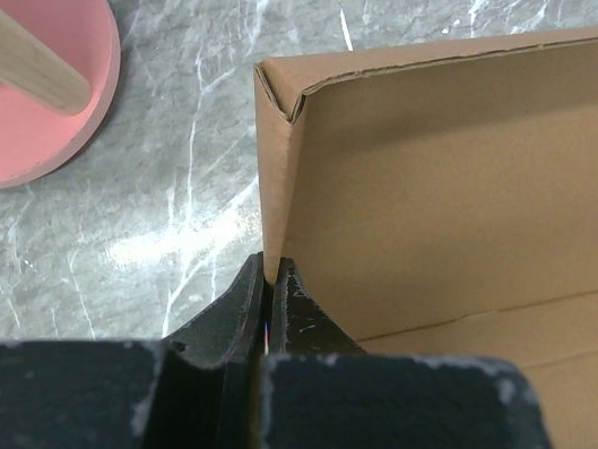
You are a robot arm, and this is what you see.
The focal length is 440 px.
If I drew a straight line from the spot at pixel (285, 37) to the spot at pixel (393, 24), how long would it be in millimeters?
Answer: The 3D distance between the spot at pixel (285, 37) and the spot at pixel (393, 24) comes to 79 millimetres.
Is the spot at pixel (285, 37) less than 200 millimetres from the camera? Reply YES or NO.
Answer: NO
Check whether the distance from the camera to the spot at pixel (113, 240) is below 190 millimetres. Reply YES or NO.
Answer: NO
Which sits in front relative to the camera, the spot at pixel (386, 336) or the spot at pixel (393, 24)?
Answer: Of the spot at pixel (386, 336) and the spot at pixel (393, 24), the one in front from the camera's view is the spot at pixel (386, 336).
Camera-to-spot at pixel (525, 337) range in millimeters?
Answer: The scene depth at the spot at pixel (525, 337) is 209 millimetres.
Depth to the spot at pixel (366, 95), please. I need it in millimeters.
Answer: In this image, the depth of the spot at pixel (366, 95) is roughly 135 millimetres.
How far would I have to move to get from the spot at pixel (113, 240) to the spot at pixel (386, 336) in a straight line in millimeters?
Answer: The straight-line distance between the spot at pixel (113, 240) and the spot at pixel (386, 336) is 199 millimetres.
